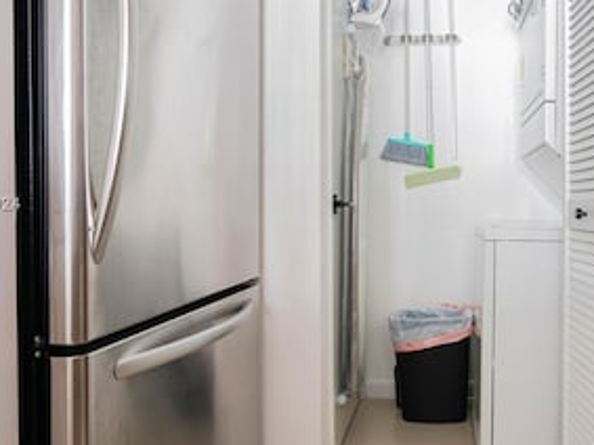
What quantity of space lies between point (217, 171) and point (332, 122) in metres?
0.70

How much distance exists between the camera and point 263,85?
1.88 m

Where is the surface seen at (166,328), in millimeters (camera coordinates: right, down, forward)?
(-238, 203, 1255)

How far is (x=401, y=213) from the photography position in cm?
283

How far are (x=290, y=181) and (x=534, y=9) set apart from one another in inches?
45.3

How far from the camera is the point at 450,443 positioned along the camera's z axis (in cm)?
227

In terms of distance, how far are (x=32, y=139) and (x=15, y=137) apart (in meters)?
0.02

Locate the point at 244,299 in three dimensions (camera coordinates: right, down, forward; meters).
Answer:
(-0.13, 0.20, 1.68)

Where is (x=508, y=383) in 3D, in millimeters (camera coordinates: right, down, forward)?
(705, 537, 1934)

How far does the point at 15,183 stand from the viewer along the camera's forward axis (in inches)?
40.0

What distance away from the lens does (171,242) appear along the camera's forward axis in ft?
4.11

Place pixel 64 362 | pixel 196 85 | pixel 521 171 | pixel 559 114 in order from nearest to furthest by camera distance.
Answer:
pixel 64 362 < pixel 196 85 < pixel 559 114 < pixel 521 171

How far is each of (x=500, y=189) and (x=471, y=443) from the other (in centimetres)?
113

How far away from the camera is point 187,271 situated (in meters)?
1.33

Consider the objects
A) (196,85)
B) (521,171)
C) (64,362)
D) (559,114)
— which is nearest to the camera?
(64,362)

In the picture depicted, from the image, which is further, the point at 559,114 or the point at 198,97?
the point at 559,114

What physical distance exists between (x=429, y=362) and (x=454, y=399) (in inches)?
8.4

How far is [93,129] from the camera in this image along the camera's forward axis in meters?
1.01

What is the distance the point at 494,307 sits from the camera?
76.7 inches

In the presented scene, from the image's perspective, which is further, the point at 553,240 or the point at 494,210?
the point at 494,210

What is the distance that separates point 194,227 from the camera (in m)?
1.35

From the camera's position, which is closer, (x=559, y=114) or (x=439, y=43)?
(x=559, y=114)

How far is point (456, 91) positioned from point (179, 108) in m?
1.79
